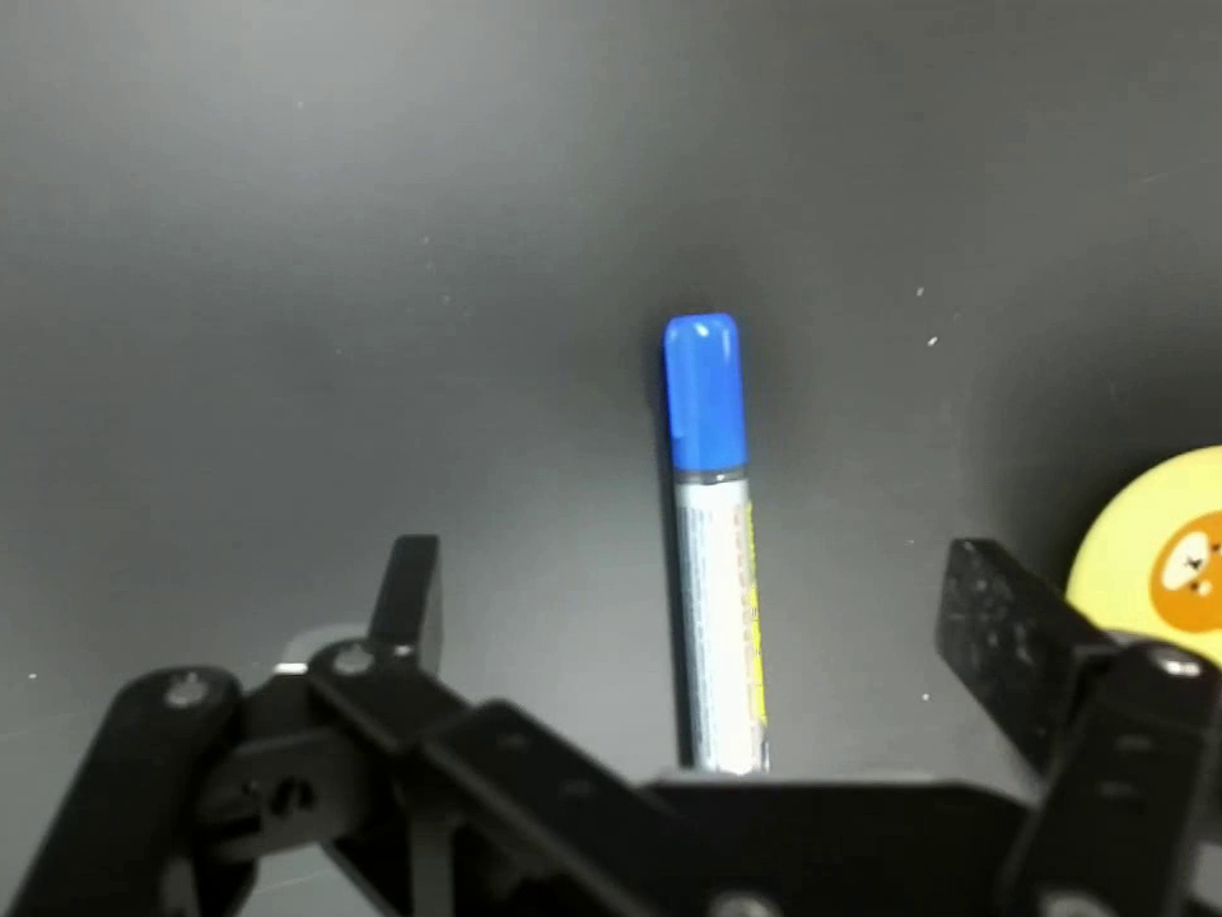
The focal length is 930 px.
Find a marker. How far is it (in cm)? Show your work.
Pixel: (700, 335)
Edge pixels: (680, 547), (752, 541)
Span in the image = sqrt((752 - 680)^2 + (547 - 541)^2) = 72 px
Physical span ≈ 1.8 cm
Depth = focal length * physical span / span in the image = 930 * 1.8 / 72 = 23.2 cm
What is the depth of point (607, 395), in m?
0.233
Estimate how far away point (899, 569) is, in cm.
24.9
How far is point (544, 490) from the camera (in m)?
0.235
